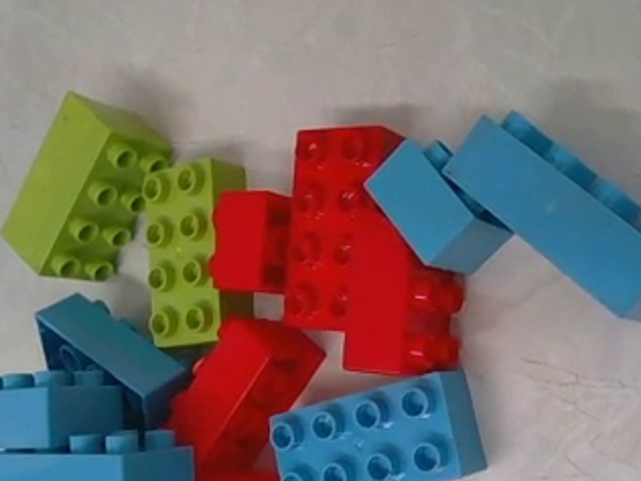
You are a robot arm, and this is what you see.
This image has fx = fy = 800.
Would pulling the lime brick at (72, 218) to the right bring it closer to the centre of the photo? Answer in JSON.
=> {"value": "yes"}
Suppose I flip the picture like a mirror. Where does the blue brick at (406, 433) land relative to the lime brick at (72, 218): right or left? Answer in JSON.
=> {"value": "left"}
